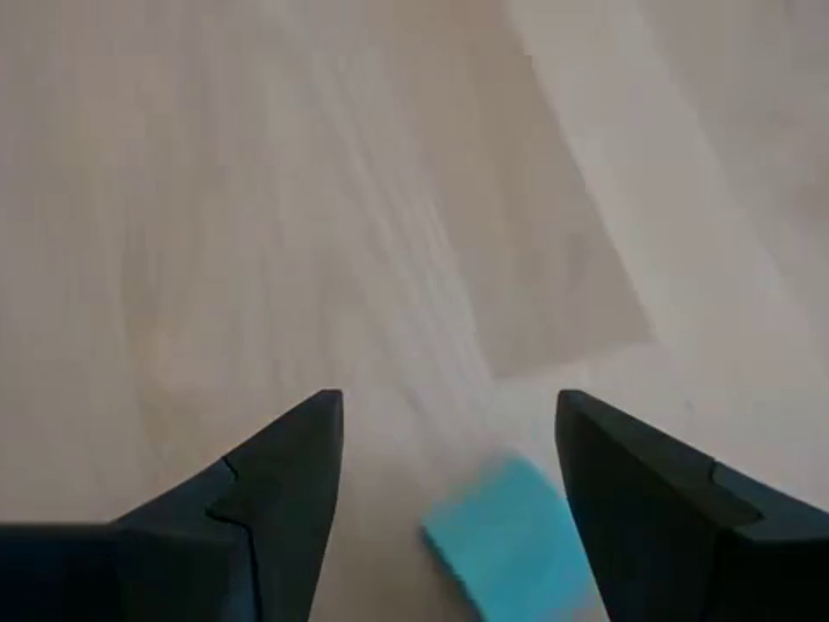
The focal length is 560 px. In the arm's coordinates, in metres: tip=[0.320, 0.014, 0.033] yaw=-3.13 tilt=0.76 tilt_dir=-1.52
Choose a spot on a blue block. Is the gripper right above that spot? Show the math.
Blue block: pixel (506, 531)
Spot straight below the gripper: (441, 446)
Error right in the picture ≈ 0.015 m
Error up in the picture ≈ -0.021 m
Picture right, in the arm's axes = (cos(yaw), sin(yaw)) = (cos(-3.13), sin(-3.13)) = (-1.000, -0.012)
Picture up, in the arm's axes = (-sin(yaw), cos(yaw)) = (0.012, -1.000)
Move = error right × picture right + error up × picture up = 0.015 × (-1.000, -0.012) + (-0.021) × (0.012, -1.000) = (-0.015, 0.021) m
New position = tip + move = (0.320, 0.014) + (-0.015, 0.021) = (0.305, 0.035) m
Length of the move = √((-0.015)² + 0.021²) = 0.026 m
Lined up (within 0.02 m)? 0.026 ≥ 0.02, so no
